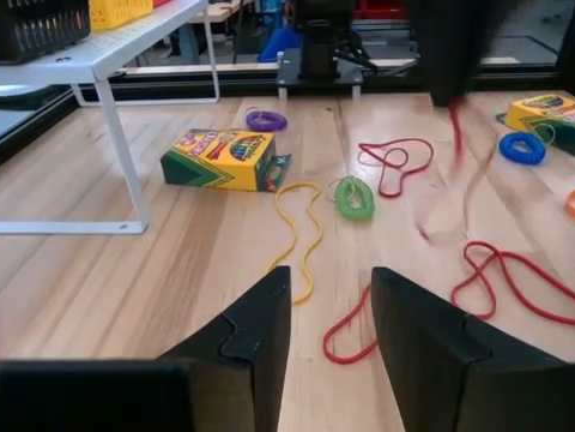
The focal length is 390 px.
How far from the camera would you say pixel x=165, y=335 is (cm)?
24.2

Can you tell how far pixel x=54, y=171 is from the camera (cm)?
42.8

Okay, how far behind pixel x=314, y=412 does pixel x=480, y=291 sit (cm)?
5.8

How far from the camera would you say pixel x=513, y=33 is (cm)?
346.2

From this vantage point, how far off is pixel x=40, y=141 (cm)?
49.4

